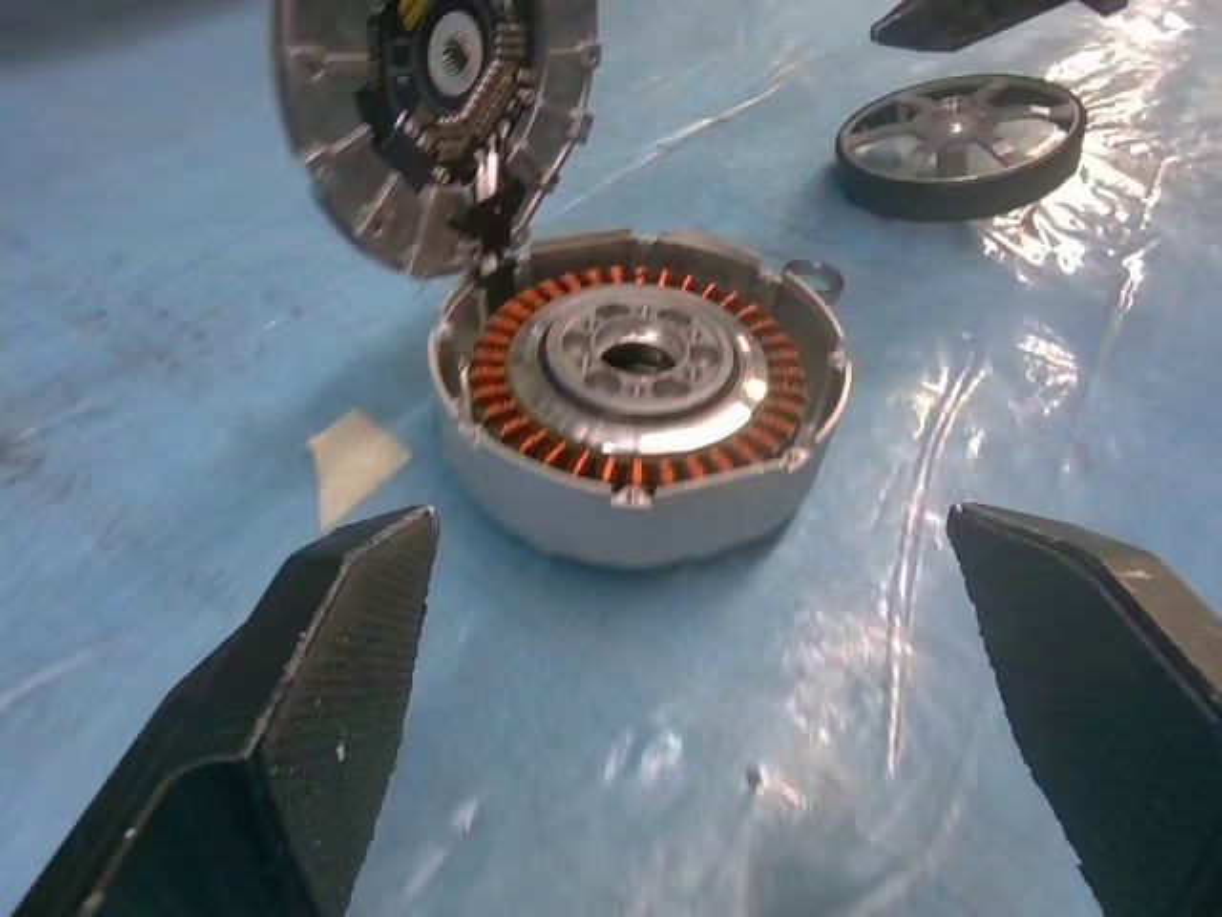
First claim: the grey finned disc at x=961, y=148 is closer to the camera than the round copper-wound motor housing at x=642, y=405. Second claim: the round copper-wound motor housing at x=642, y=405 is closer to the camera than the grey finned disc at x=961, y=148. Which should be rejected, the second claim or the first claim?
the first claim
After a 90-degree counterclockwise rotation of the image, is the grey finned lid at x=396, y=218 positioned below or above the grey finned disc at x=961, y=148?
below
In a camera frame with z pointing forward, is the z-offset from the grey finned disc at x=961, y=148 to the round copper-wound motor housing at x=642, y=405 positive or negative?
negative
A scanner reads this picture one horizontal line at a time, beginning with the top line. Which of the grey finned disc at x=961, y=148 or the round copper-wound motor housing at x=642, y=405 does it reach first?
the grey finned disc
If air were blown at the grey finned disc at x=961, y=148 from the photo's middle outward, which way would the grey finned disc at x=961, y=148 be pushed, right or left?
right
